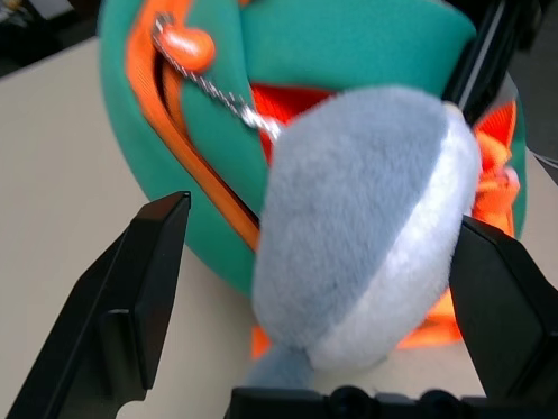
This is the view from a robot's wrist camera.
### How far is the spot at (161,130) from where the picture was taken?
about 15 cm

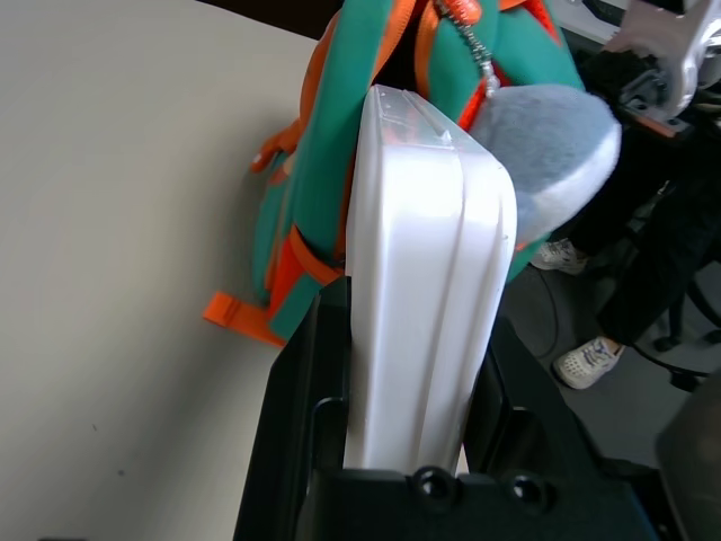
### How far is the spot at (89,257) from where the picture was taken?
about 34 cm

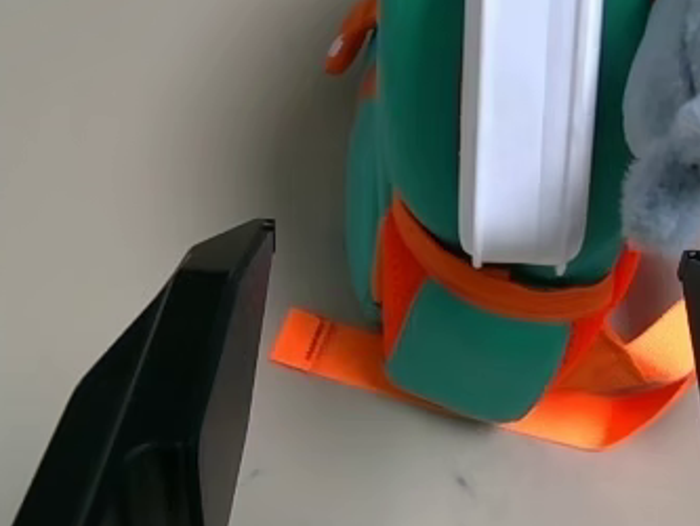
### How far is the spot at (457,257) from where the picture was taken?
about 24 cm

